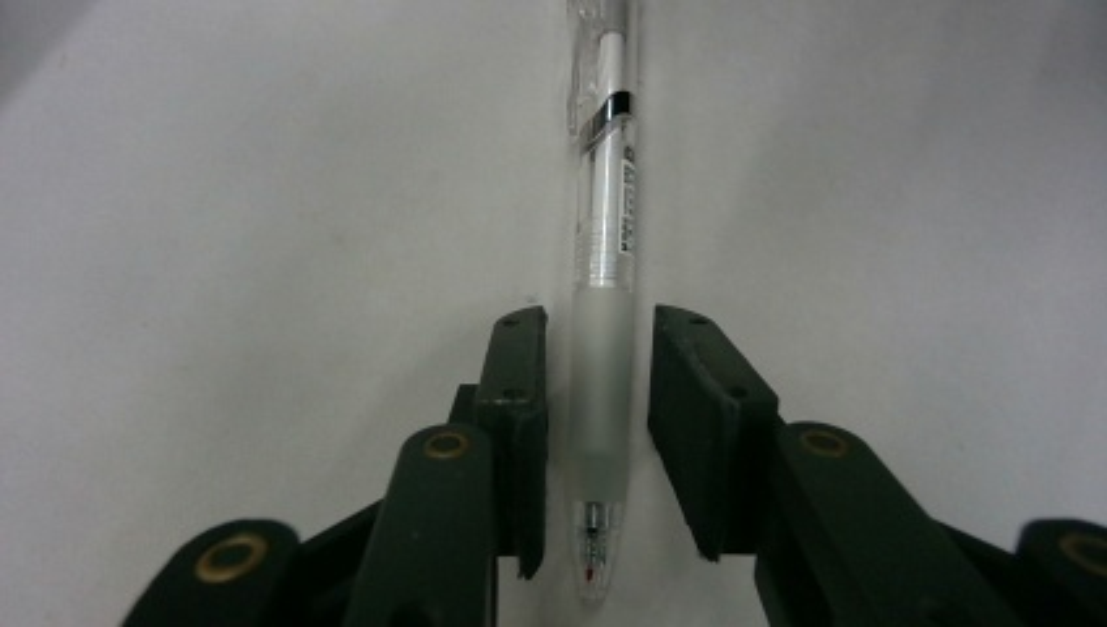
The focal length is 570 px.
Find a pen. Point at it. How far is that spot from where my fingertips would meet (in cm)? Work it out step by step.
Where the fingertips would meet: pixel (601, 351), depth ≈ 11.4 cm
Pen: pixel (601, 97), depth ≈ 11.8 cm
Ahead = object depth - fingertip depth = 11.8 - 11.4 = 0.4 cm
Right of the fingertips ≈ 0.1 cm
Down from the fingertips ≈ -5.3 cm
Distance = √(ahead² + right² + down²) = √(0.4² + 0.1² + (-5.3)²) = 5.3 cm
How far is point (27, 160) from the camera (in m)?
0.12
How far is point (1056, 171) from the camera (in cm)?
12.8
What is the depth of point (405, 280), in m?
0.12
